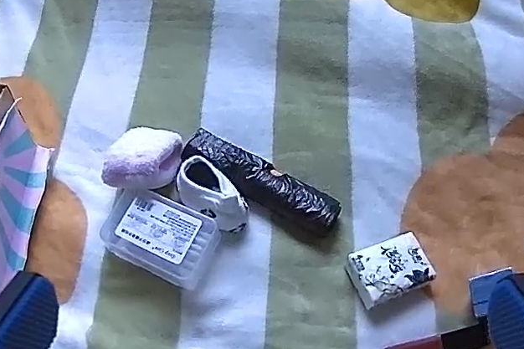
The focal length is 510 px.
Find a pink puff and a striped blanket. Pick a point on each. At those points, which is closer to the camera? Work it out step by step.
Pink puff: pixel (142, 158), depth ≈ 40.2 cm
Striped blanket: pixel (269, 31), depth ≈ 51.0 cm
Compare the depths: 40.2 < 51.0
Closer to the camera: pink puff
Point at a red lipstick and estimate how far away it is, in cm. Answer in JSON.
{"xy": [437, 346], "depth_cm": 36.0}
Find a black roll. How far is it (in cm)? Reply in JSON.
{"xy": [269, 186], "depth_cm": 43.1}
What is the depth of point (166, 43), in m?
0.52
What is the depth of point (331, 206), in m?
0.42
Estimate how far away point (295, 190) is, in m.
0.43
